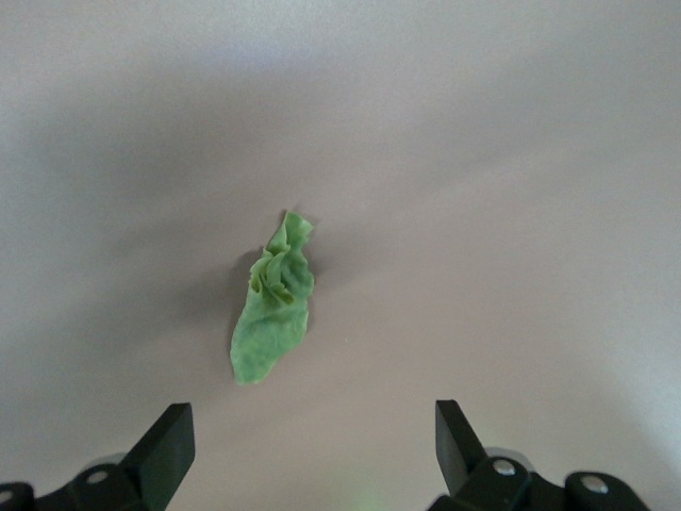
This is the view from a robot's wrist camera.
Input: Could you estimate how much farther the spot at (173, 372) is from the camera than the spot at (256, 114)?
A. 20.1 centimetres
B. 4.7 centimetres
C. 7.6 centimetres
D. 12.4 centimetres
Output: C
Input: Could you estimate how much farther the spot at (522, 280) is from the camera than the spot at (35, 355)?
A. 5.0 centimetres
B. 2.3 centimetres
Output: A
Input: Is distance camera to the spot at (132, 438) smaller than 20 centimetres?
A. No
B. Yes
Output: A
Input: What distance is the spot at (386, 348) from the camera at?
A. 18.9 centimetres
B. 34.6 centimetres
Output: B
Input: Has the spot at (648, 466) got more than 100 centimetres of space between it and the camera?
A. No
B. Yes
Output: A
